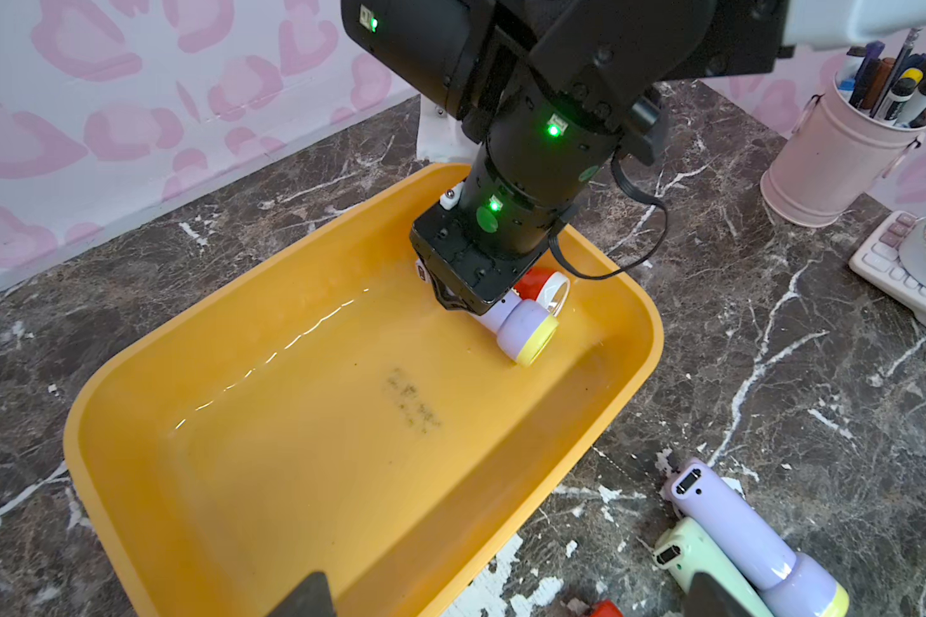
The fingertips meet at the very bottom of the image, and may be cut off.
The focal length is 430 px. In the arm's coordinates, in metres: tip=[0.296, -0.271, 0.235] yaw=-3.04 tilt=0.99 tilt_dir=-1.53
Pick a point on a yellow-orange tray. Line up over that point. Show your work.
Yellow-orange tray: pixel (307, 433)
Where the gripper would land: (481, 603)
Error right in the picture ~ -0.136 m
Error up in the picture ~ 0.107 m
Picture right, in the arm's axes = (cos(yaw), sin(yaw)) = (cos(-3.04), sin(-3.04)) = (-0.995, -0.101)
Picture up, in the arm's axes = (-sin(yaw), cos(yaw)) = (0.101, -0.995)
Move = error right * picture right + error up * picture up = -0.136 * (-0.995, -0.101) + 0.107 * (0.101, -0.995) = (0.146, -0.093) m
New position = tip + move = (0.296, -0.271) + (0.146, -0.093) = (0.442, -0.364) m
Distance to move = sqrt(0.146**2 + (-0.093)**2) = 0.173 m
Lined up already (within 0.02 m)? 0.173 >= 0.02, so no
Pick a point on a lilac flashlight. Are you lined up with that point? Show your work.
Lilac flashlight: pixel (521, 325)
Where the gripper would land: (481, 603)
Error right in the picture ~ 0.025 m
Error up in the picture ~ 0.176 m
Picture right, in the arm's axes = (cos(yaw), sin(yaw)) = (cos(-3.04), sin(-3.04)) = (-0.995, -0.101)
Picture up, in the arm's axes = (-sin(yaw), cos(yaw)) = (0.101, -0.995)
Move = error right * picture right + error up * picture up = 0.025 * (-0.995, -0.101) + 0.176 * (0.101, -0.995) = (-0.007, -0.178) m
New position = tip + move = (0.296, -0.271) + (-0.007, -0.178) = (0.289, -0.449) m
Distance to move = sqrt((-0.007)**2 + (-0.178)**2) = 0.178 m
Lined up (within 0.02 m)? 0.178 >= 0.02, so no
